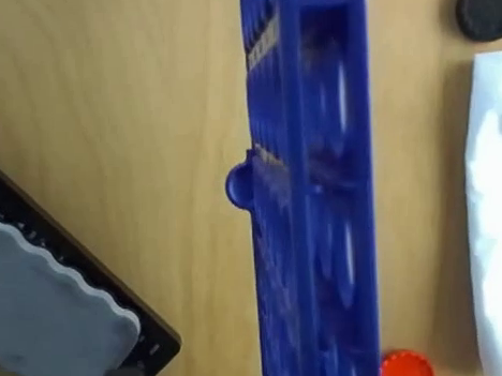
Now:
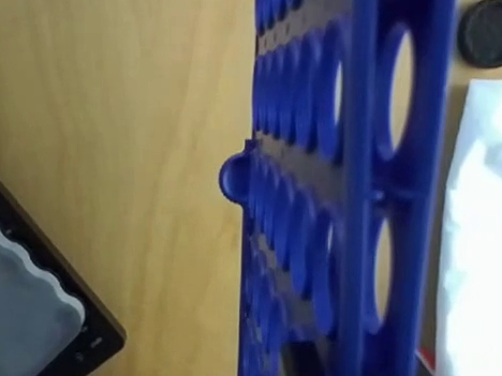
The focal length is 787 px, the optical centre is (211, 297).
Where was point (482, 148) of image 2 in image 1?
[494, 118]
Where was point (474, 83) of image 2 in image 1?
[478, 57]
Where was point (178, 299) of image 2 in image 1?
[225, 299]
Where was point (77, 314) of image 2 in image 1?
[133, 325]
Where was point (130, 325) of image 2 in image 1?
[183, 329]
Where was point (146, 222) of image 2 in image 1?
[186, 232]
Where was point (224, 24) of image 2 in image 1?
[234, 38]
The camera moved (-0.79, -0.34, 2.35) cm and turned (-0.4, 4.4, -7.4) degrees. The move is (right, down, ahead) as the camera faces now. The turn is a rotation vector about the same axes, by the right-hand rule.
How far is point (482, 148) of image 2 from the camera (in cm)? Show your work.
Same point in image 1: (494, 118)
Lens distortion: small
With the camera's turn undone = (494, 118) rotated by (0.4, -4.4, 7.4) degrees = (448, 150)
Shift in x = 448 - 482 = -34 px
Pixels from centre = 448 - 211 = 237 px
Depth = (focal length * move right - pixels from centre * move ahead) / shift = (787 * (-0.79) - 237 * 2.35) / (-34) = (-621.73 - 556.95) / (-34) = -1178.68 / (-34) = 34.7 cm
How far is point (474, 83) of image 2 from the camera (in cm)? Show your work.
Same point in image 1: (478, 57)
Lens distortion: small
With the camera's turn undone = (478, 57) rotated by (0.4, -4.4, 7.4) degrees = (441, 89)
Shift in x = 441 - 474 = -33 px
Pixels from centre = 441 - 211 = 230 px
Depth = (focal length * move right - pixels from centre * move ahead) / shift = (787 * (-0.79) - 230 * 2.35) / (-33) = (-621.73 - 540.5) / (-33) = -1162.23 / (-33) = 35.2 cm
